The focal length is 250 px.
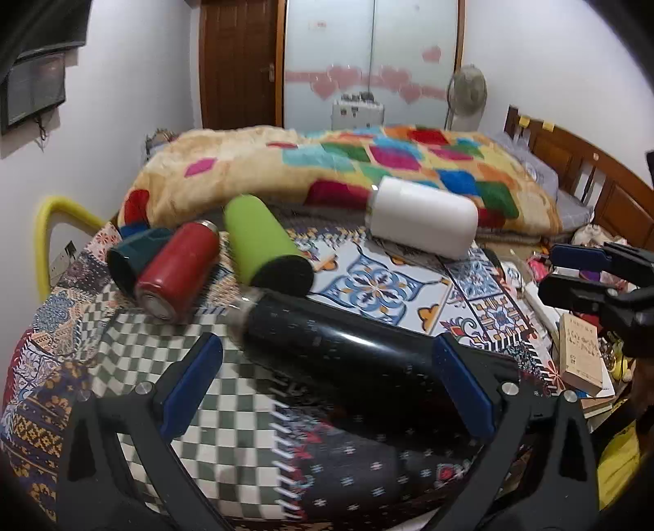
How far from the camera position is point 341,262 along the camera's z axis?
0.995ft

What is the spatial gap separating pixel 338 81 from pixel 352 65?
0.601 feet

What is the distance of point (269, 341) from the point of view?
0.142 meters

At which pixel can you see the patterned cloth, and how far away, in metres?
(212, 412), 0.153 metres

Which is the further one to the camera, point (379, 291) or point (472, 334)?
point (379, 291)

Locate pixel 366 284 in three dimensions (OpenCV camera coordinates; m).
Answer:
(0.043, 0.023, 0.275)

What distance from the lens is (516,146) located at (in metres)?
0.956

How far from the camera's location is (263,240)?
0.227 metres

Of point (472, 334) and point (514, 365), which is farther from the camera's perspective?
point (472, 334)

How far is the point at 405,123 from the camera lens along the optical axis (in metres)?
1.859

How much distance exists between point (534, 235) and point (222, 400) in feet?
3.338

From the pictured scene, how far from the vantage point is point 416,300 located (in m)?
0.257

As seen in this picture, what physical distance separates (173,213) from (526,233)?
108.6 centimetres

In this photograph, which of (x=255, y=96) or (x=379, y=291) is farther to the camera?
(x=255, y=96)

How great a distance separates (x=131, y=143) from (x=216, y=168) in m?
1.393

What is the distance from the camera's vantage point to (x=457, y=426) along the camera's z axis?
5.70 inches

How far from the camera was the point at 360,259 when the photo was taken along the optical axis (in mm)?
309

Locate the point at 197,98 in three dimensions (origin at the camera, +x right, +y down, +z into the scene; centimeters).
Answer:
(-139.7, -176.9, 200.2)
